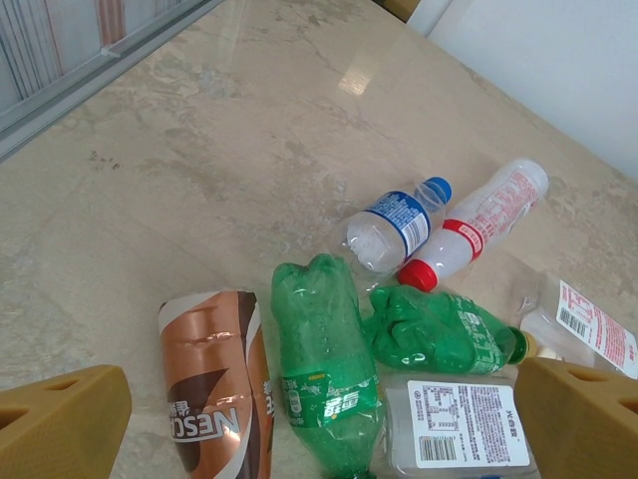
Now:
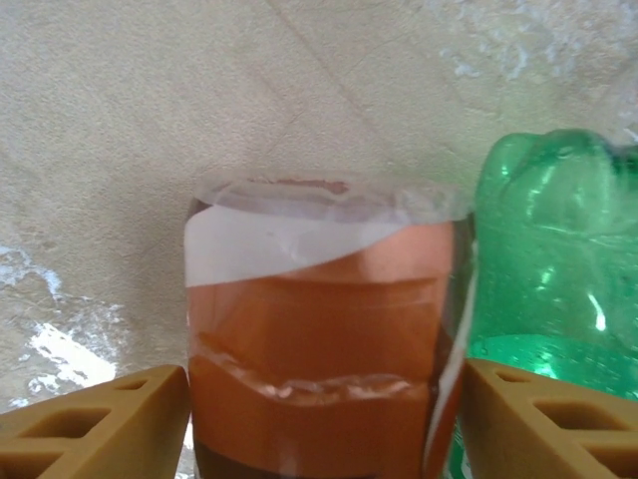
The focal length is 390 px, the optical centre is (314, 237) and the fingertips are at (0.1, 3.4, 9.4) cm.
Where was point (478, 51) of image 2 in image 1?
[268, 246]
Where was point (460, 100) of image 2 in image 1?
[264, 266]
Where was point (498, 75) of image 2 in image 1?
[279, 253]
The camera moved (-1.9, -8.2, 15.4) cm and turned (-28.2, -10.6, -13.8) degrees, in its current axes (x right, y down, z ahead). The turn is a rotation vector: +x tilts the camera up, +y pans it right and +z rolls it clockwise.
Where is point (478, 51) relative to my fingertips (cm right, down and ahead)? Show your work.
Match in image 1: (268, 246)
Lens distortion: small
With the camera's turn undone = (268, 246) rotated by (28.2, 10.6, 13.8) degrees = (365, 37)
Parallax in x = 365 - 478 = -113 px
Pixels from centre = 365 - 314 = 51 px
Depth = (focal length × move right - pixels from centre × move ahead) / parallax = (390 × (-1.9) - 51 × 15.4) / (-113) = (-741 - 785.4) / (-113) = -1526.4 / (-113) = 13.5 cm
Right of the camera = (x - centre x) × depth / focal length = (478 - 314) × 13.5 / 390 = 5.7 cm
Down from the camera = (y - centre y) × depth / focal length = (51 - 237) × 13.5 / 390 = -6.4 cm
Offset = (right, down, depth) - fingertips = (5.7, -6.4, 13.5) - (0.1, 3.4, 9.4) = (5.6, -9.8, 4.1) cm
If I closed now, would that point be between the fingertips? no
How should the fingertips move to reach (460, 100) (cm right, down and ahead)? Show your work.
Match in image 1: (264, 266)
Lens distortion: small
With the camera's turn undone = (264, 266) rotated by (28.2, 10.6, 13.8) degrees = (355, 61)
Parallax in x = 355 - 460 = -105 px
Pixels from centre = 355 - 314 = 41 px
Depth = (focal length × move right - pixels from centre × move ahead) / parallax = (390 × (-1.9) - 41 × 15.4) / (-105) = (-741 - 631.4) / (-105) = -1372.4 / (-105) = 13.1 cm
Right of the camera = (x - centre x) × depth / focal length = (460 - 314) × 13.1 / 390 = 4.9 cm
Down from the camera = (y - centre y) × depth / focal length = (100 - 237) × 13.1 / 390 = -4.6 cm
Offset = (right, down, depth) - fingertips = (4.9, -4.6, 13.1) - (0.1, 3.4, 9.4) = (4.8, -8.0, 3.7) cm
If I closed now, would that point be between the fingertips? no
